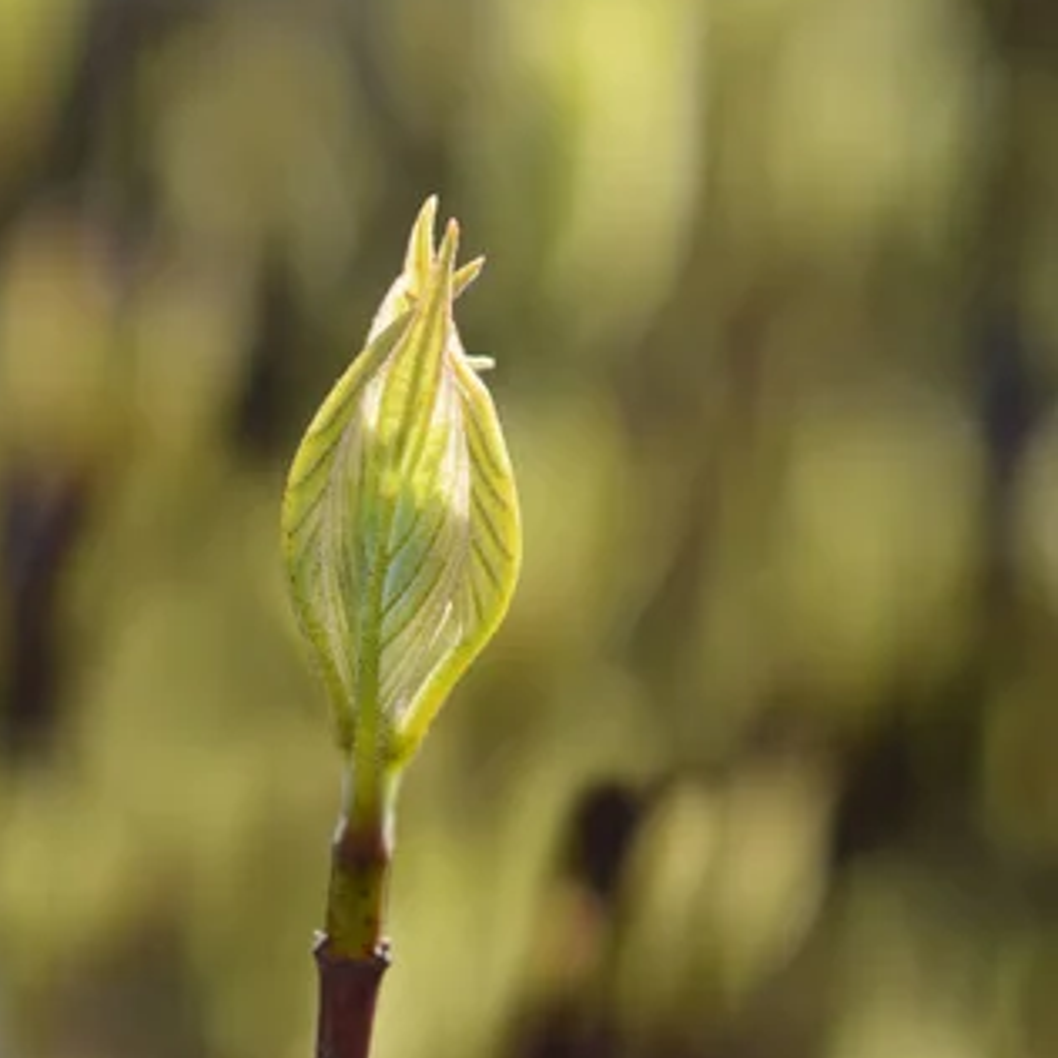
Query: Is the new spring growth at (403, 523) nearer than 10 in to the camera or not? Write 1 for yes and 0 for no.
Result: 1
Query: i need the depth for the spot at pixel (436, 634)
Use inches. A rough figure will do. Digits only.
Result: 7
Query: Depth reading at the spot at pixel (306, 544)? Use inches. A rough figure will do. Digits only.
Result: 7
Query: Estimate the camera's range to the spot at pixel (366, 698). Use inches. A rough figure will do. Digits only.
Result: 7
